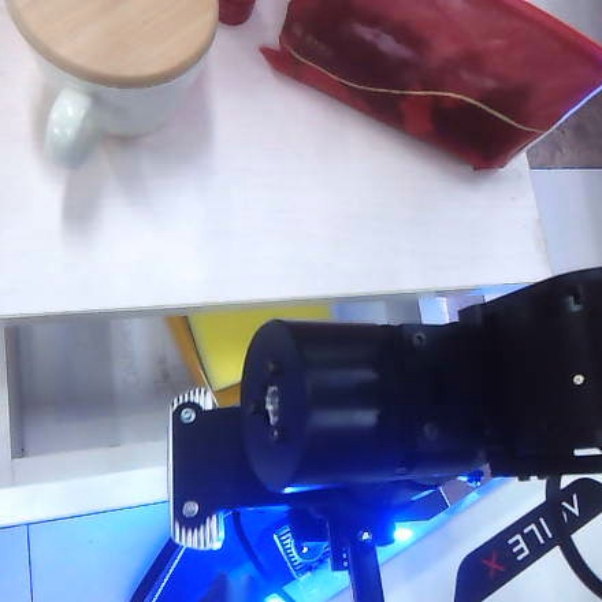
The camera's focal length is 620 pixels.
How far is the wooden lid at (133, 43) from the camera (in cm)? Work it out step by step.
Real size: about 8.6 cm
Endpoints: (30, 43), (210, 43)
Size in the image = 210 - 30 = 180 px
Depth = focal length * real size / size in the image = 620 * 8.6 / 180 = 29.6 cm
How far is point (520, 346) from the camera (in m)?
0.208
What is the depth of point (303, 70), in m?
0.411
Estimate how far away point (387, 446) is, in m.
0.208
